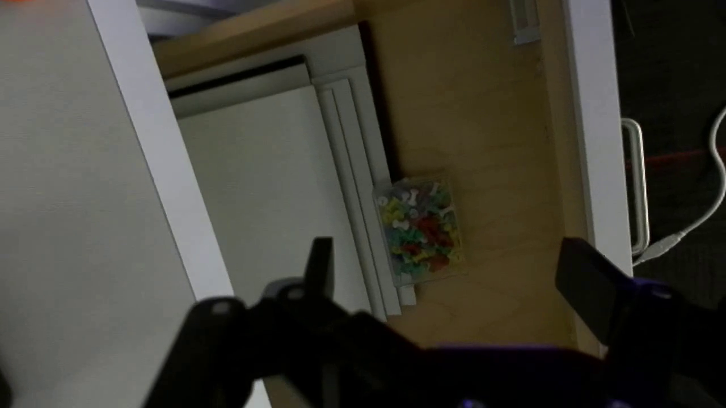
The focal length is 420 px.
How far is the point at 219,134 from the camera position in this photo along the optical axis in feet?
1.30

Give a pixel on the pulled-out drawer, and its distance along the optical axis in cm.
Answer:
(488, 124), 34.5 cm

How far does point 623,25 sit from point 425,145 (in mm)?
769

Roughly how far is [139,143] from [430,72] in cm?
22.4

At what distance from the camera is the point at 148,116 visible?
27.2 centimetres

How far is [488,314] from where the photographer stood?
40.0 cm

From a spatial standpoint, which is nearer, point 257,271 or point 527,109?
point 527,109

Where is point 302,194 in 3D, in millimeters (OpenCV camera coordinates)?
(-60, -11, 394)

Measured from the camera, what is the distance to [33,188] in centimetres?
29.4

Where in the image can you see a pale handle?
(640,187)

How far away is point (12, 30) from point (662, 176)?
1.11 meters

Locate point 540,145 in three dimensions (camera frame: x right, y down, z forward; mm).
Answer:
(142, -49, 338)

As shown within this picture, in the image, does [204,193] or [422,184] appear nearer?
[422,184]

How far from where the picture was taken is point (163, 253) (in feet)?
0.93

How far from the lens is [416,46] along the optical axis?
0.34m

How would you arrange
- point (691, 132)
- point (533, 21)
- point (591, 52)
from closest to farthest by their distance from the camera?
point (591, 52)
point (533, 21)
point (691, 132)

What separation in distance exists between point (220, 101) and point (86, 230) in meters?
0.16

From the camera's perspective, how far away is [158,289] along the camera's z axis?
11.53 inches

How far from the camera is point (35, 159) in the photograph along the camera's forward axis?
0.937 feet
